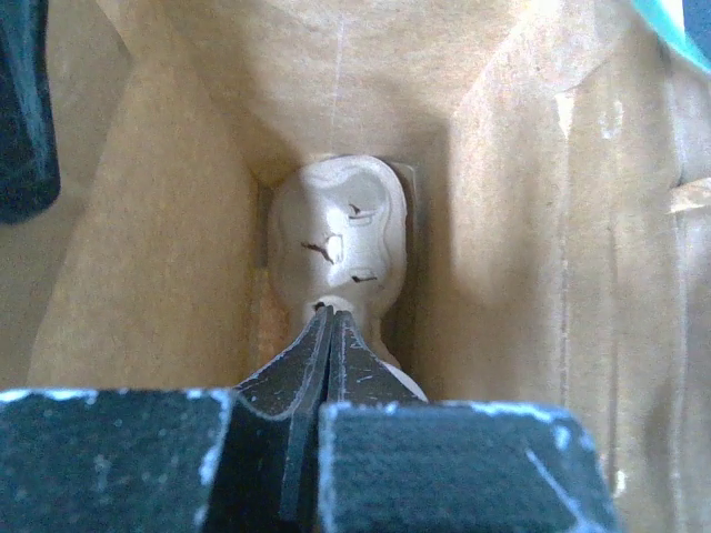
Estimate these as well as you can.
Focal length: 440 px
Question: In terms of distance from the camera, does point (257, 305) exceed point (580, 448)? Return a boolean.
Answer: true

Question: How far does point (293, 362) lie from the point of view of this shot (cm)?
Answer: 9.7 cm

Question: Given point (350, 366) and point (344, 319), return the one farther from the camera.
Answer: point (344, 319)

Question: Find the depth of point (499, 412). [cm]
Answer: 3.4 cm

